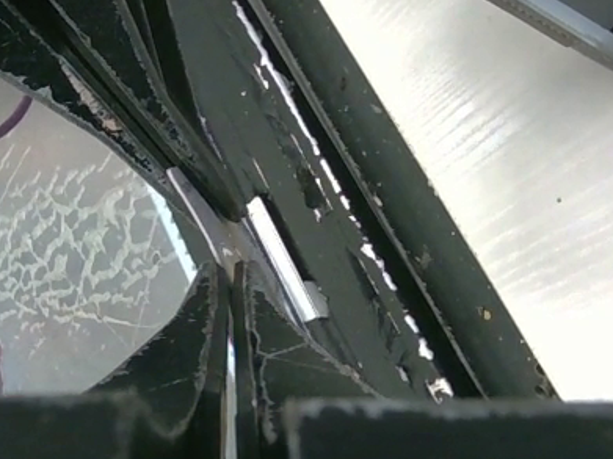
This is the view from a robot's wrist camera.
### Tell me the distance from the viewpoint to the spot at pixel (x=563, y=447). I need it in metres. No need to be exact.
Approximately 0.03 meters.

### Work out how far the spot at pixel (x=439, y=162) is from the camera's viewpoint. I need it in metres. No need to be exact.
0.29 meters.

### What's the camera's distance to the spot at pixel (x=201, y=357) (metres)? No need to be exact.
0.09 meters or so.

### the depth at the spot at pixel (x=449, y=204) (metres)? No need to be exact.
Roughly 0.29 meters.

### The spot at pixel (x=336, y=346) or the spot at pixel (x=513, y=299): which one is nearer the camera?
The spot at pixel (x=513, y=299), by the look of it.

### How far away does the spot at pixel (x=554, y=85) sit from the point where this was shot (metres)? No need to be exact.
Estimated at 0.25 meters.

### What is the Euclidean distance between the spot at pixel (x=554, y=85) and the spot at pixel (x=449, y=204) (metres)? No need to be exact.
That's roughly 0.06 meters.

